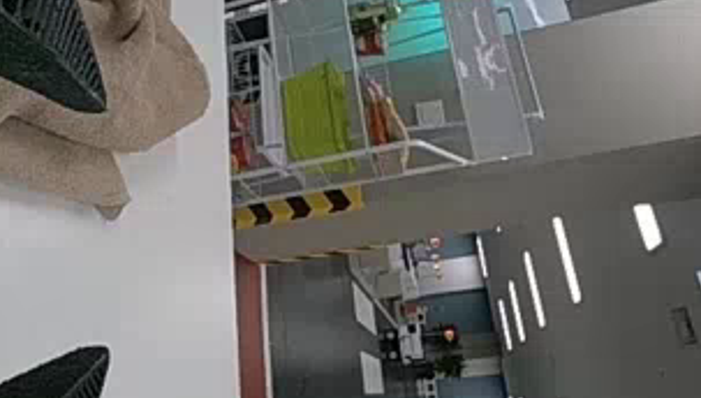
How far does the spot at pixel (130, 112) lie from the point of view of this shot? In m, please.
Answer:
approximately 0.36 m
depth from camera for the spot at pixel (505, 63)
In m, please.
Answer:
approximately 1.90 m
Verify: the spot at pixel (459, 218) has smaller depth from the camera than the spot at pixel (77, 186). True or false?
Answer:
false
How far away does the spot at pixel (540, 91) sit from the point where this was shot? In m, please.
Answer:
approximately 2.32 m
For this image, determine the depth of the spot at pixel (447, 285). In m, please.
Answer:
approximately 10.52 m
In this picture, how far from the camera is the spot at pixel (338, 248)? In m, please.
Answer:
approximately 2.96 m
